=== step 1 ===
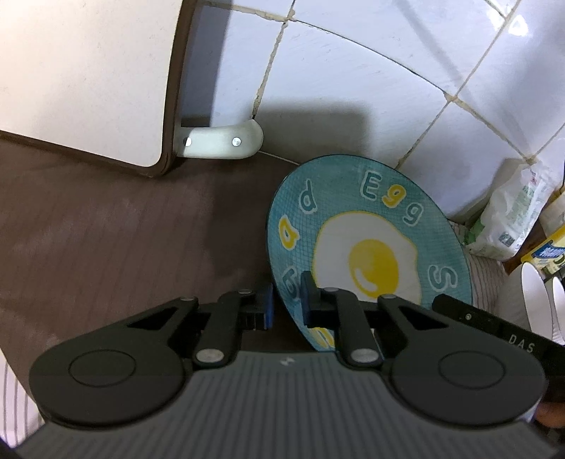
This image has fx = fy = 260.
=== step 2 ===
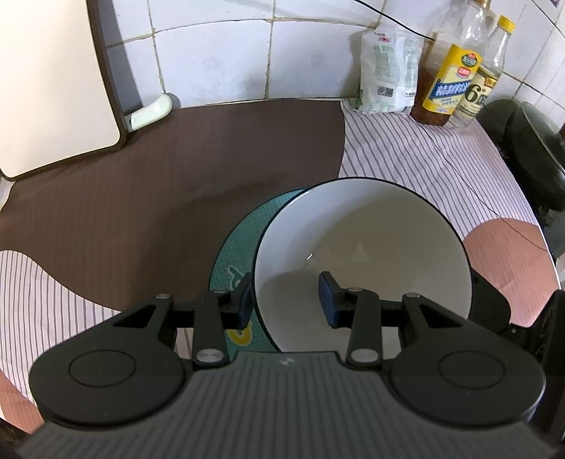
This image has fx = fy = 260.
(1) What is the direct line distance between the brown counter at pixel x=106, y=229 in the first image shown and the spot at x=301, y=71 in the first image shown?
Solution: About 19.3cm, straight-line.
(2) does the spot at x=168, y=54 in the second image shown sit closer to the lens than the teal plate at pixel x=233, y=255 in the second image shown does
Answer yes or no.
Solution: no
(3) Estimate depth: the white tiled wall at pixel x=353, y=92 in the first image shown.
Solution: The depth is 19.9cm.
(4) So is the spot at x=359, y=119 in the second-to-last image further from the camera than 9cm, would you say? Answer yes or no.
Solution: yes
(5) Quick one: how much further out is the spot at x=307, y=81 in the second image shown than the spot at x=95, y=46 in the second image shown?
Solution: Around 18.1cm, I think.
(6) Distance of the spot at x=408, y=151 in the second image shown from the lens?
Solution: The depth is 35.4cm.
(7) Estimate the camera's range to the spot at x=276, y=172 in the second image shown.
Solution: 30.3cm, roughly.
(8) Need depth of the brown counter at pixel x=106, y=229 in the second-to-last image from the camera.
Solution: Maybe 15.9cm.
